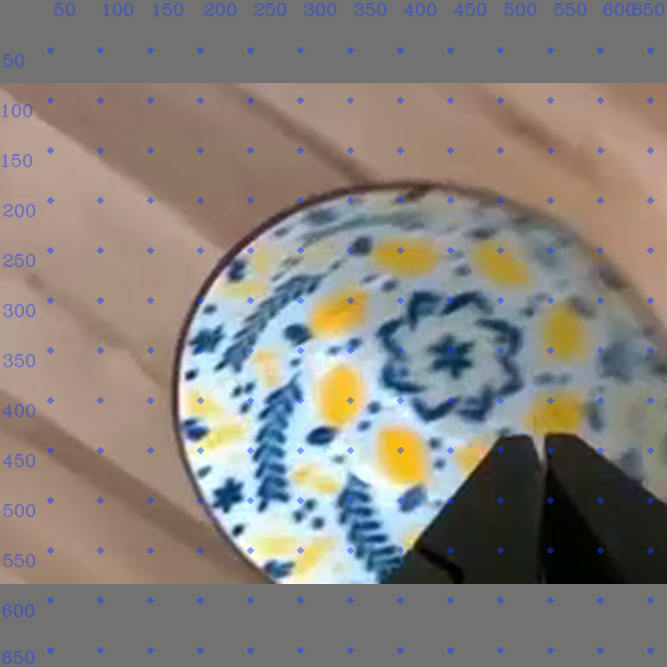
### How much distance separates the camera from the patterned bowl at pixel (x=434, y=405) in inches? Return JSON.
{"result_in": 10.0}

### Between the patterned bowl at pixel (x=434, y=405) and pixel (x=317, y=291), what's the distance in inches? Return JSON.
{"result_in": 2.0}

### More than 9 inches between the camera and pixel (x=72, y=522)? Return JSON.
{"result": true}

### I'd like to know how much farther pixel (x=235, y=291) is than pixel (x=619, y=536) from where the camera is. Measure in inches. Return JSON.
{"result_in": 5.3}

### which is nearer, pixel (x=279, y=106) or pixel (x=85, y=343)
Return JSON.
{"result": "pixel (x=279, y=106)"}

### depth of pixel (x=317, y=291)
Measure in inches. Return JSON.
{"result_in": 9.2}

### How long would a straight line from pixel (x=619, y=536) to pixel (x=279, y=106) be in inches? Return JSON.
{"result_in": 7.5}

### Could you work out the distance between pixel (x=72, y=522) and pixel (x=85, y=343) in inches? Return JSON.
{"result_in": 2.8}

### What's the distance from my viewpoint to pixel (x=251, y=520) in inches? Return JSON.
{"result_in": 9.2}

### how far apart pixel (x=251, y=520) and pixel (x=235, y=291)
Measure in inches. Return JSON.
{"result_in": 2.5}

